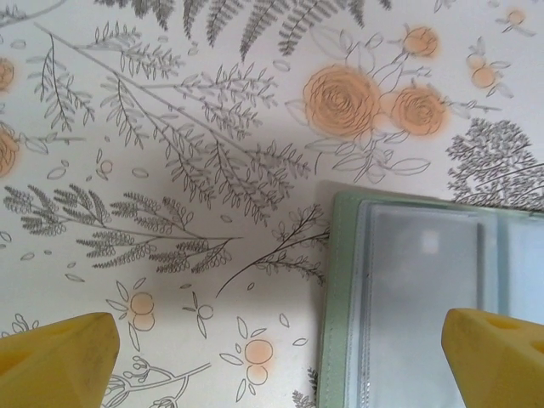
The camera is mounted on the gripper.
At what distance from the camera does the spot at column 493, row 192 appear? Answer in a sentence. The spot at column 493, row 192 sits 6.7 in from the camera.
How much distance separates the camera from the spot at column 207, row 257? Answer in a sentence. The camera is separated from the spot at column 207, row 257 by 6.2 in.
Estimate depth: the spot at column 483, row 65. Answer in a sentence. The estimated depth of the spot at column 483, row 65 from the camera is 7.0 in.
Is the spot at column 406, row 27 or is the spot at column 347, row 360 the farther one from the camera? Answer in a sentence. As for the spot at column 406, row 27 and the spot at column 347, row 360, the farther away is the spot at column 406, row 27.
